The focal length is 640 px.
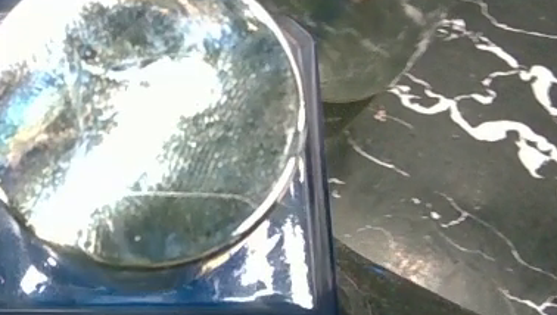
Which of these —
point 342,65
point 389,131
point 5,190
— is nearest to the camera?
point 5,190

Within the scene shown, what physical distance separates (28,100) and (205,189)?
0.090ft

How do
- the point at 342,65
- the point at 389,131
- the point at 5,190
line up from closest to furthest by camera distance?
1. the point at 5,190
2. the point at 342,65
3. the point at 389,131

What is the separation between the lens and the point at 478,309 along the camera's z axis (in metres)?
0.388

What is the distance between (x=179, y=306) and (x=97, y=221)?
0.065ft

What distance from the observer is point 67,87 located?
0.085 meters

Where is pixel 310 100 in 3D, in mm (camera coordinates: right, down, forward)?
(5, -9, 109)

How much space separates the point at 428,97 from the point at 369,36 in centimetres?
17.2

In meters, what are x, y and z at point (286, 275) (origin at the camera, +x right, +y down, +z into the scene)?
(0.001, 0.018, 0.097)

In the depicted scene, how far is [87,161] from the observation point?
0.082 meters

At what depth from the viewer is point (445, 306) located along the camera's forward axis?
95mm

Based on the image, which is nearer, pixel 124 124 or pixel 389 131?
pixel 124 124

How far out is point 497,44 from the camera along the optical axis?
42.7 cm

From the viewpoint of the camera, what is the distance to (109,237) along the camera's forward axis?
80 mm

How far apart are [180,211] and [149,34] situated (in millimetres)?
26

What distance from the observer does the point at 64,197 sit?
80 mm

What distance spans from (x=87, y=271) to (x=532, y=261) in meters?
0.361

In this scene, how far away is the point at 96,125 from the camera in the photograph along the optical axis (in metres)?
0.084

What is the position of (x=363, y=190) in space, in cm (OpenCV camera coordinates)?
(4.7, 1.9, 39.3)

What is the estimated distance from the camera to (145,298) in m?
0.091

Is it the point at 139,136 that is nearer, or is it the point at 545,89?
the point at 139,136
